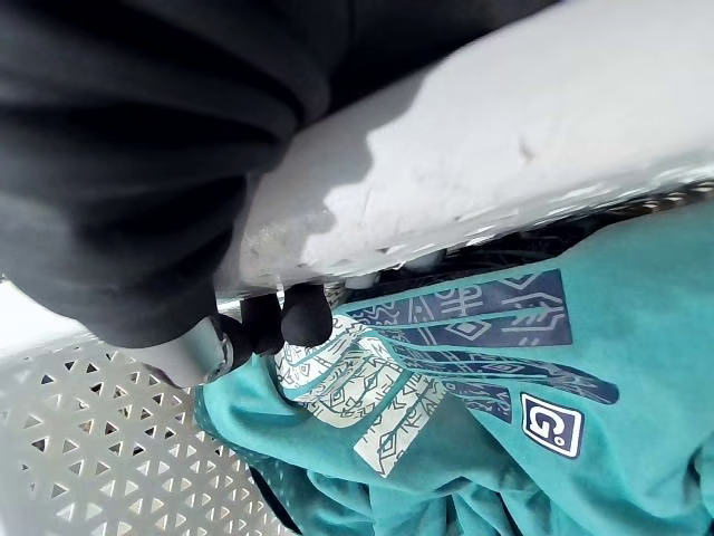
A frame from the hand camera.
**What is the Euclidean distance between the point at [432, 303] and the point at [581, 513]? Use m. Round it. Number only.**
0.11

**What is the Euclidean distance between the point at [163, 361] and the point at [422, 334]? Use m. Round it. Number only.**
0.10

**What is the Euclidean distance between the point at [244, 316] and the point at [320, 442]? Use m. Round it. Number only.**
0.10

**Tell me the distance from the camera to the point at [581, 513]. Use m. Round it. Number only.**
0.14

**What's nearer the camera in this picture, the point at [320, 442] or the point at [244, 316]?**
point at [244, 316]

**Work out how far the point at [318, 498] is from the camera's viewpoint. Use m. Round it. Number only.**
0.21

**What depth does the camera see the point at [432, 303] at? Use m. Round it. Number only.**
0.13

